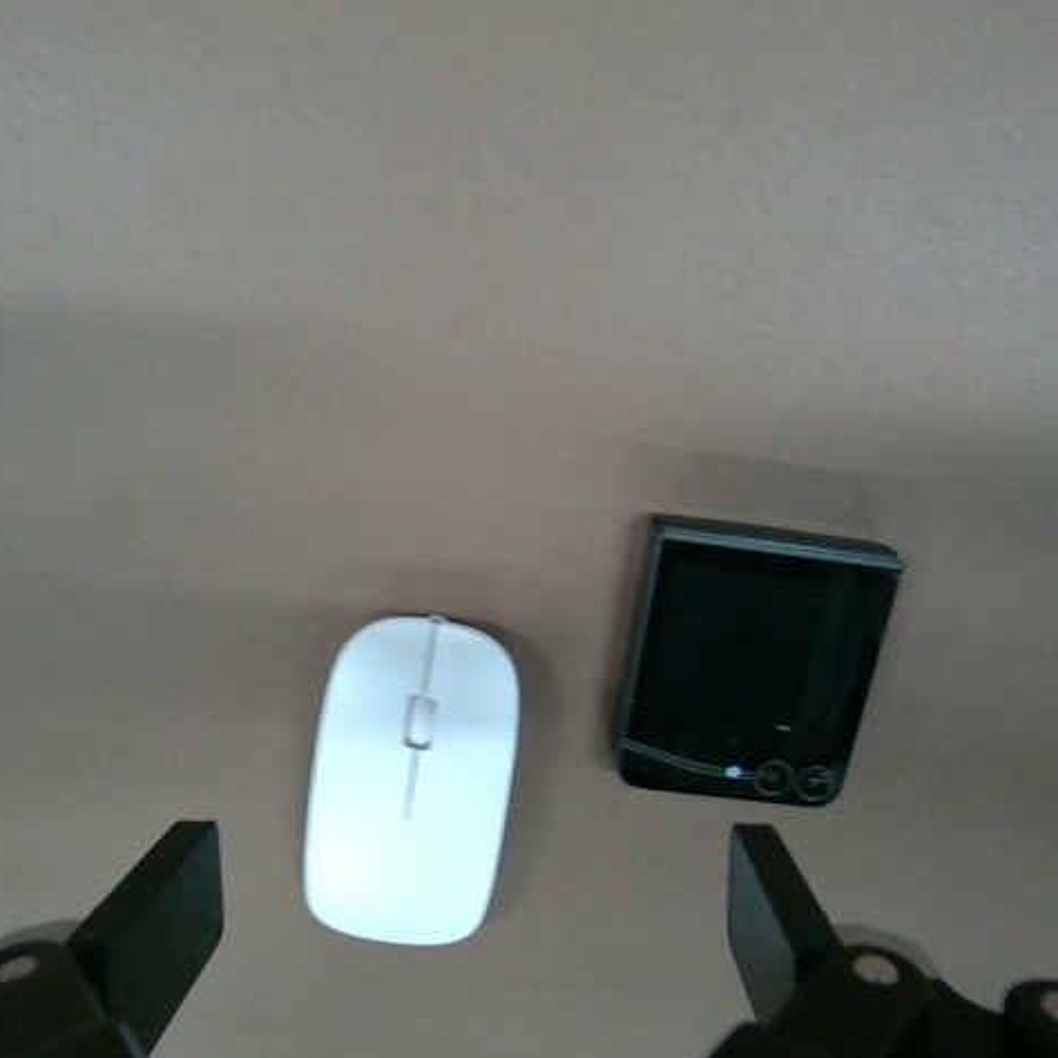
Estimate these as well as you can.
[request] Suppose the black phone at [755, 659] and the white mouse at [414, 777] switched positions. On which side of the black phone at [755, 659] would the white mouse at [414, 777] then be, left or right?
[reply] Right.
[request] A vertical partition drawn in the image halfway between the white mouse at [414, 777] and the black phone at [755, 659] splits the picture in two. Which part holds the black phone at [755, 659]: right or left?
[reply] Right.
